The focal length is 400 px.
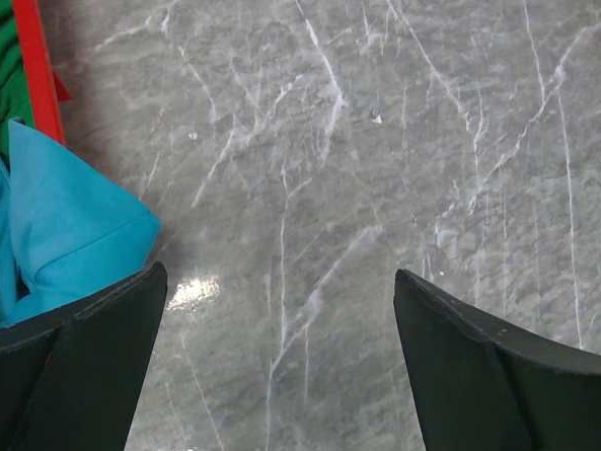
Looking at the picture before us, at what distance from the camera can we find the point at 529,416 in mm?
64

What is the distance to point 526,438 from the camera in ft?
0.22

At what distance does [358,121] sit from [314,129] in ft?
0.15

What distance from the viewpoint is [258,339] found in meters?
0.32

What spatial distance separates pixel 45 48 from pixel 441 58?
0.36m

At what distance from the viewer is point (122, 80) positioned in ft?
1.16

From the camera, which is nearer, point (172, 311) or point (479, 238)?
point (172, 311)

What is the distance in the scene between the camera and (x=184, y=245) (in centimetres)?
32.8

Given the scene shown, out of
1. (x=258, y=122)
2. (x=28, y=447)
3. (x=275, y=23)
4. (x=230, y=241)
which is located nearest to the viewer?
(x=28, y=447)

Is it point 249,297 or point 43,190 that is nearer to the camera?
point 43,190

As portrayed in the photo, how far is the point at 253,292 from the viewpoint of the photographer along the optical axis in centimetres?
32.9

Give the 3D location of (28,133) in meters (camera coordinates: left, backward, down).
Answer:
(0.176, -0.253, -0.060)

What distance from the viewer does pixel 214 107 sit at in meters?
0.36

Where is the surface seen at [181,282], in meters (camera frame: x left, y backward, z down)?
(0.097, -0.321, 0.046)

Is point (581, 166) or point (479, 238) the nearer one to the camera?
point (479, 238)

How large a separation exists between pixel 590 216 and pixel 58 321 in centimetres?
47.3

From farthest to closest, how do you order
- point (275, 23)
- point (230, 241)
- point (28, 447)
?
point (275, 23)
point (230, 241)
point (28, 447)

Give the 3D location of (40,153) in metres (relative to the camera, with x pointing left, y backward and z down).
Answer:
(0.164, -0.245, -0.045)

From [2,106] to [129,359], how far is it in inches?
11.97

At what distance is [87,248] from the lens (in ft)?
0.72

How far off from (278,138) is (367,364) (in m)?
0.21

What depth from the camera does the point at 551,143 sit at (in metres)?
0.42

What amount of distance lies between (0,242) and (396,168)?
1.091 feet
